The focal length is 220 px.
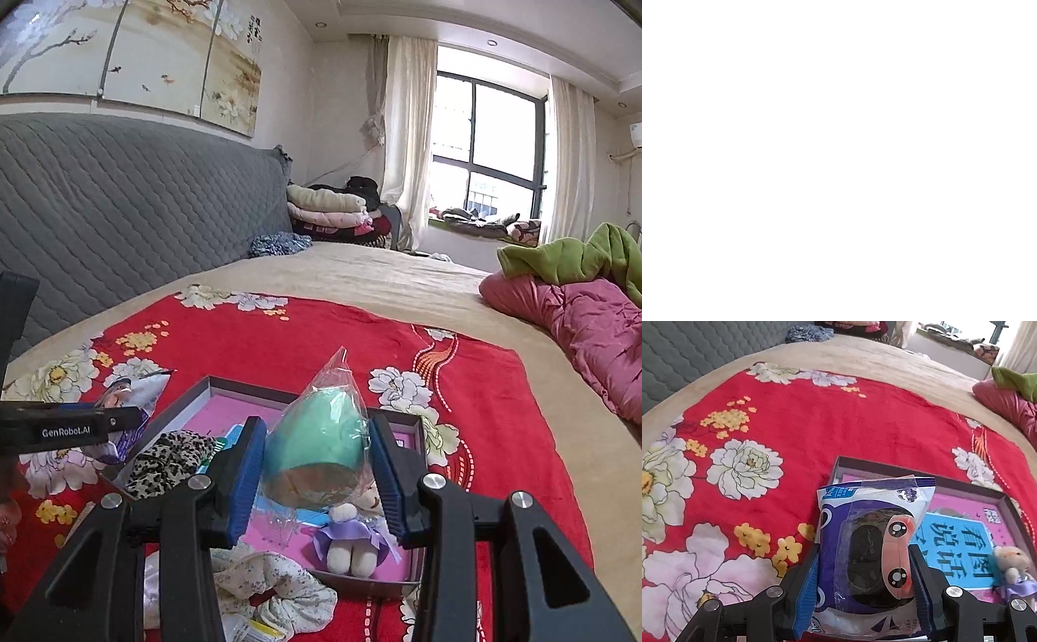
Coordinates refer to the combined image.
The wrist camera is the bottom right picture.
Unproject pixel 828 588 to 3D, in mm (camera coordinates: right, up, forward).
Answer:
(-6, -50, 95)

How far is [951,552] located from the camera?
0.780ft

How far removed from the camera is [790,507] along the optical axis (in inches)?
9.83

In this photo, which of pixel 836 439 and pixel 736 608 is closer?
pixel 736 608

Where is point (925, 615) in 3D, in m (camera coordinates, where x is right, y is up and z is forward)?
(0.031, -0.050, 0.067)

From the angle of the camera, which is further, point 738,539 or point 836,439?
point 836,439

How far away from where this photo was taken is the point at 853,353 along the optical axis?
91.0cm

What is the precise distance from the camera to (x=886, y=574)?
0.292 ft

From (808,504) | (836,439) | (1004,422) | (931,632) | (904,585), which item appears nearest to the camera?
(931,632)

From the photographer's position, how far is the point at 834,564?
0.10 m

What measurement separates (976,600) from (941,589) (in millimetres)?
15

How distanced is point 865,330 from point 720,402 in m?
1.53

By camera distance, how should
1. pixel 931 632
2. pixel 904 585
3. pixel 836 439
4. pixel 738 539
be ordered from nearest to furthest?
pixel 931 632 → pixel 904 585 → pixel 738 539 → pixel 836 439

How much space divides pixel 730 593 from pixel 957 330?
3.83 m

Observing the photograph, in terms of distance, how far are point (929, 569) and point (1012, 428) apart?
1002mm

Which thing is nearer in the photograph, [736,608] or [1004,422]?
[736,608]

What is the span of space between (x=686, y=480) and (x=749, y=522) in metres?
0.11

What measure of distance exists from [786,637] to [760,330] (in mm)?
1030

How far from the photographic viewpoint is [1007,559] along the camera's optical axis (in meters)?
0.20

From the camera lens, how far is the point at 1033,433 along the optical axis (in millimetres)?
661

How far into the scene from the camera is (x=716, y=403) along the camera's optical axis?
0.37 meters

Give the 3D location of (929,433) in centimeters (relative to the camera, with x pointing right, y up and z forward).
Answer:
(19.0, 10.5, 43.9)

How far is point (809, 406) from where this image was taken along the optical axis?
41.8 cm
